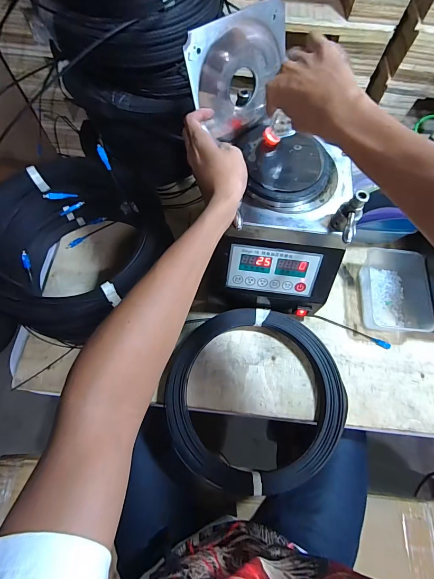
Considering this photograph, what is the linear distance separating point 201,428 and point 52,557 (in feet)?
3.722

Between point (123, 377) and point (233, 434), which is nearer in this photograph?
point (123, 377)

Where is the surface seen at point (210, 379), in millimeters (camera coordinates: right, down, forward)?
(-13, 176, 608)

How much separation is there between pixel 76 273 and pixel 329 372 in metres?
0.554

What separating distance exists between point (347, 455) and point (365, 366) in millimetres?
184

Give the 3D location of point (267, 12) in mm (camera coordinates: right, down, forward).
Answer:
(68, -373, 410)

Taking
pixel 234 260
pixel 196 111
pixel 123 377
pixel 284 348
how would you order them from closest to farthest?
pixel 123 377 < pixel 196 111 < pixel 234 260 < pixel 284 348

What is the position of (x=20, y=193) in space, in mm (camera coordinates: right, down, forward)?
(-349, -171, 544)

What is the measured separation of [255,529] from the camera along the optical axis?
0.492m

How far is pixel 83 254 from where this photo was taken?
2.254 feet

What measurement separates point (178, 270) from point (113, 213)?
0.398 m

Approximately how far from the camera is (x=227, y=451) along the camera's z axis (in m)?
1.268

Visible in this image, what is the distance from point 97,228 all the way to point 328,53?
569mm

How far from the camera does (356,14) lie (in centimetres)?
69.8

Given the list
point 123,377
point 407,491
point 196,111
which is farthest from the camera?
point 407,491

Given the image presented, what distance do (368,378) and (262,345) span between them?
22.0 centimetres

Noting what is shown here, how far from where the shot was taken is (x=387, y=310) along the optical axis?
673mm

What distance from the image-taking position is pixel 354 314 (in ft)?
2.206

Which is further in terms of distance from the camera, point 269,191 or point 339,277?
point 339,277

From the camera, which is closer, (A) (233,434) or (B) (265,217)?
(B) (265,217)

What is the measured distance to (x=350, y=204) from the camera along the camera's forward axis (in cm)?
42.8

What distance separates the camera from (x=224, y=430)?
128.4cm

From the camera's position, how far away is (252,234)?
486mm
